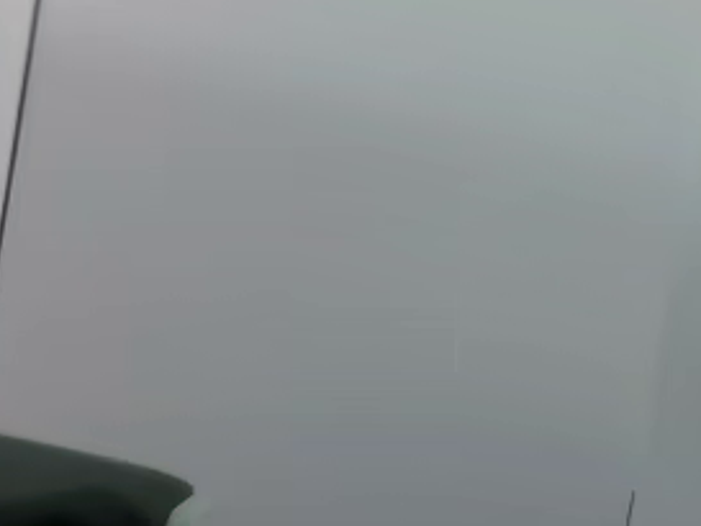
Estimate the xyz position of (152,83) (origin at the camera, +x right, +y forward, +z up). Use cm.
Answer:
(-10.0, 79.9, 9.1)

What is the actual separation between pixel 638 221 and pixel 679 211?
21mm

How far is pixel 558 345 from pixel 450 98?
134 millimetres

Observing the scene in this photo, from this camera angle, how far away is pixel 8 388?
0.821 meters

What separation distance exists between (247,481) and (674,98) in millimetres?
288

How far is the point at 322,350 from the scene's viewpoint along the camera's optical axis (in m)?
0.791

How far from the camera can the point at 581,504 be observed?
77.3 centimetres

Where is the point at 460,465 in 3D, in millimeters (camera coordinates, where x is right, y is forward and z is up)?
(55, 782, -102)

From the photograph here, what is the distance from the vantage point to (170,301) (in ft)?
2.637

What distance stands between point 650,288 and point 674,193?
48 mm

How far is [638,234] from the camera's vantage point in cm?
76.2

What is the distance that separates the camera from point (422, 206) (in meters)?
0.779

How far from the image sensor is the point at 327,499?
794 millimetres

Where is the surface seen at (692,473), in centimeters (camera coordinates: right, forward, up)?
(16.8, 76.3, -10.4)

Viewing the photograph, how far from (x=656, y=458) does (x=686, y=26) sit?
0.213 meters

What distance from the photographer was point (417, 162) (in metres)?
0.779

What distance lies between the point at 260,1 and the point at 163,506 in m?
0.333

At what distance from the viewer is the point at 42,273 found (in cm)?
81.5
